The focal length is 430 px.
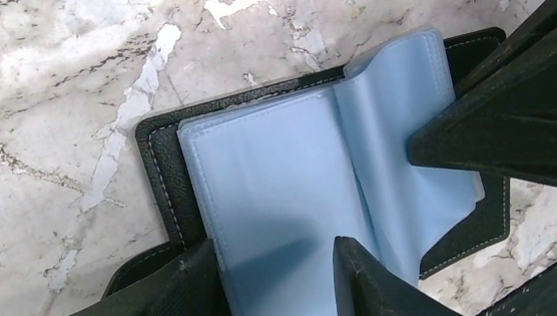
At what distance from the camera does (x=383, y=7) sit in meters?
0.170

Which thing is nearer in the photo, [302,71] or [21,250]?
[21,250]

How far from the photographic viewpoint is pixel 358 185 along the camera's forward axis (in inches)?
6.64

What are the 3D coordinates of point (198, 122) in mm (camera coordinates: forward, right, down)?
(141, -25, -11)

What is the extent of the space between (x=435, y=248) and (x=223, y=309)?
0.341 feet

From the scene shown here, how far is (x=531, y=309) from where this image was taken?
0.244m

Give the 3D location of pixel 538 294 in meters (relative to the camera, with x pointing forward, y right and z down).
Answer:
(0.244, 0.154, 0.080)

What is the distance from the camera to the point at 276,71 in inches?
6.13

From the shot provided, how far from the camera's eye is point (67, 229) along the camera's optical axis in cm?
13.5

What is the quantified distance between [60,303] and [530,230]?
22.9 centimetres

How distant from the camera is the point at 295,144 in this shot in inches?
6.09

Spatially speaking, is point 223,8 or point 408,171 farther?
point 408,171

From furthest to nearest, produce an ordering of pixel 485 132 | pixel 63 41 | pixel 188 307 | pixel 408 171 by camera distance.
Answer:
pixel 408 171, pixel 485 132, pixel 63 41, pixel 188 307

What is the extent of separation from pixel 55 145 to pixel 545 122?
155 millimetres

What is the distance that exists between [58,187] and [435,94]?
13.6 cm

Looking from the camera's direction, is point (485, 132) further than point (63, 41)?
Yes

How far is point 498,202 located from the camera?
0.211 m

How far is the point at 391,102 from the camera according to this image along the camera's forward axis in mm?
164

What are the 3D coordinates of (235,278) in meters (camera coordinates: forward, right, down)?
(0.150, -0.015, 0.042)

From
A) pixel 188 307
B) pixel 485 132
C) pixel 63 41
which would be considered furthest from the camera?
pixel 485 132

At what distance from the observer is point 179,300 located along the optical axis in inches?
3.82

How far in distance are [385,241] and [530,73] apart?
0.262 ft

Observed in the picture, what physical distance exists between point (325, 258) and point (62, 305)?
91mm
